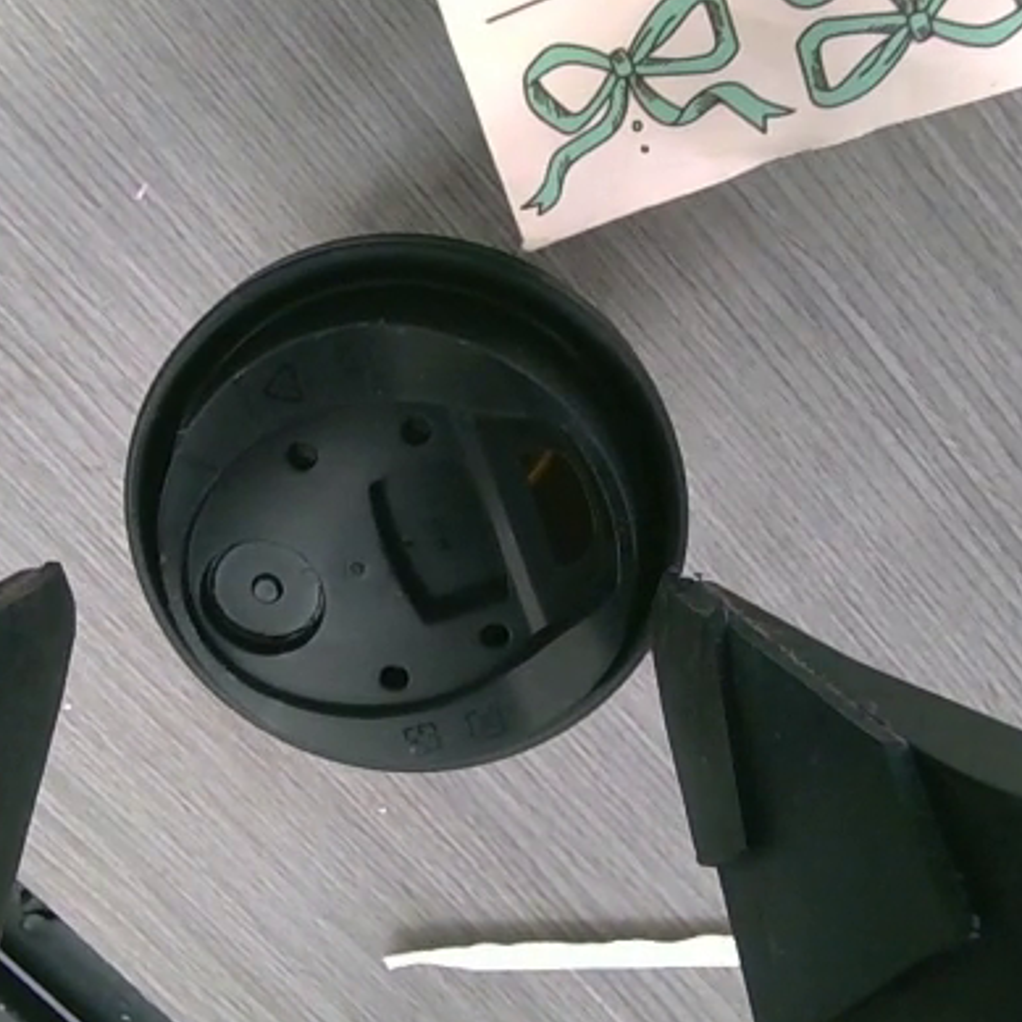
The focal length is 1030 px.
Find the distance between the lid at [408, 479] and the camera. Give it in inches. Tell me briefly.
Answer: The distance between the lens and the lid at [408, 479] is 5.9 in.
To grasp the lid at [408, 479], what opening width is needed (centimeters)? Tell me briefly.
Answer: Edge to edge, the lid at [408, 479] spans 8.9 cm.
